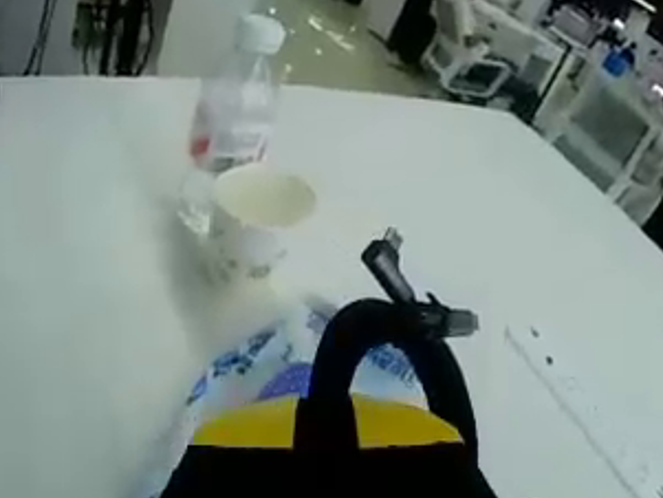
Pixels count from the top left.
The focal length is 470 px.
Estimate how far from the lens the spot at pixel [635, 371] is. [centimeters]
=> 45 centimeters
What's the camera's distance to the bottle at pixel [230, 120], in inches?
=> 12 inches
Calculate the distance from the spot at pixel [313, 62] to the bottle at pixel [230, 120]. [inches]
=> 114 inches
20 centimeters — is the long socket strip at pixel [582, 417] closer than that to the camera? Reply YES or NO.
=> NO
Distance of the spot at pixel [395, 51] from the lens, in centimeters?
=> 363 centimeters
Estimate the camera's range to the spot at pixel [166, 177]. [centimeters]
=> 41 centimeters
